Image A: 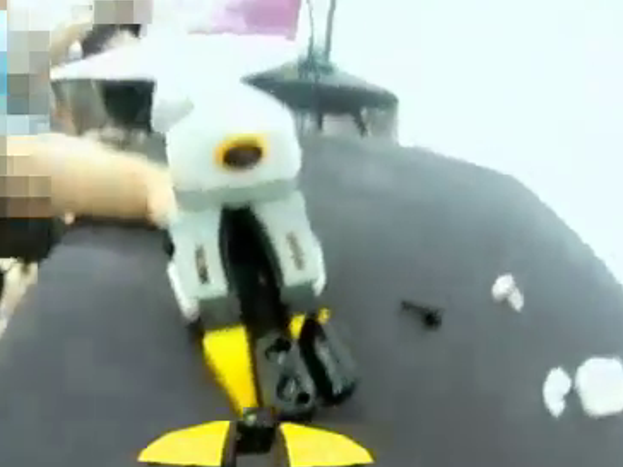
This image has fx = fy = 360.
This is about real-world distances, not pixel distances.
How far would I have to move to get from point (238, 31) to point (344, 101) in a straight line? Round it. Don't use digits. Sixty-eight centimetres.
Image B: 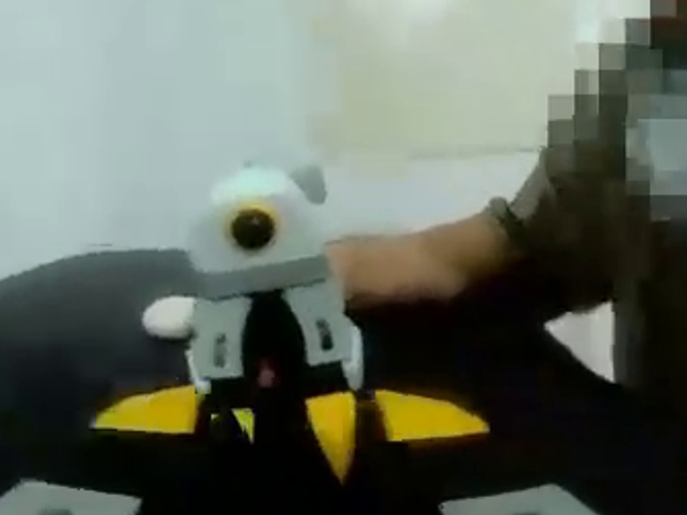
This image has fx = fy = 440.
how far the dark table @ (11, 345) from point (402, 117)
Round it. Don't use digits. Seventy-three centimetres.
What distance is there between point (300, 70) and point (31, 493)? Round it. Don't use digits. Eighty-two centimetres.
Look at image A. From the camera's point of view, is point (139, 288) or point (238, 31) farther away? Point (238, 31).
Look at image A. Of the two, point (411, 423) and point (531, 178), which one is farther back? Point (531, 178).
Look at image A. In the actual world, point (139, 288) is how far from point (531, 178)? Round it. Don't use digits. Seventy centimetres.
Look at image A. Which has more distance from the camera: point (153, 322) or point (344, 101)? Point (344, 101).
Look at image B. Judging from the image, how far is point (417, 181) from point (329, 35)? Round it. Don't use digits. Thirty-three centimetres.
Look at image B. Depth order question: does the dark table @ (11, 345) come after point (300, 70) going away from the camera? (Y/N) N.
